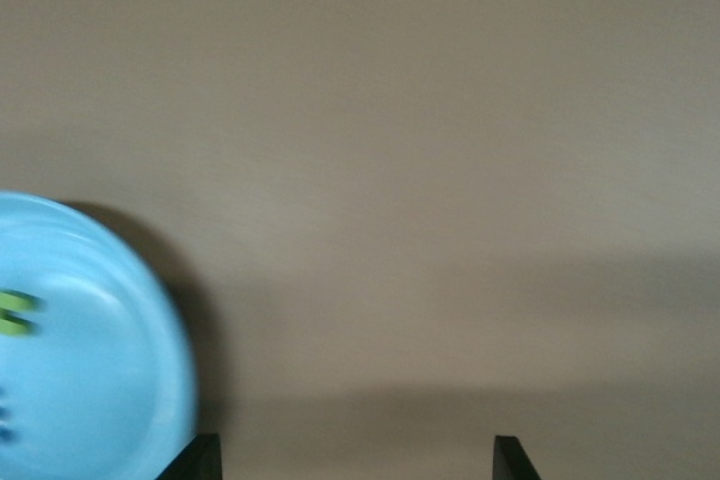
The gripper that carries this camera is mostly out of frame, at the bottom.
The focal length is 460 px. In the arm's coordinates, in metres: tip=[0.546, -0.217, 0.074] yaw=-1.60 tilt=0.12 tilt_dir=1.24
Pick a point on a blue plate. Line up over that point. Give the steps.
Blue plate: pixel (99, 392)
Where the gripper would land: (384, 396)
Error right in the picture ≈ -0.162 m
Error up in the picture ≈ 0.001 m
Picture right, in the arm's axes = (cos(yaw), sin(yaw)) = (cos(-1.60), sin(-1.60)) = (-0.029, -1.000)
Picture up, in the arm's axes = (-sin(yaw), cos(yaw)) = (1.000, -0.029)
Move = error right × picture right + error up × picture up = -0.162 × (-0.029, -1.000) + 0.001 × (1.000, -0.029) = (0.006, 0.162) m
New position = tip + move = (0.546, -0.217) + (0.006, 0.162) = (0.552, -0.055) m
Distance to move = √(0.006² + 0.162²) = 0.162 m
Lined up already (within 0.02 m)? 0.162 ≥ 0.02, so no
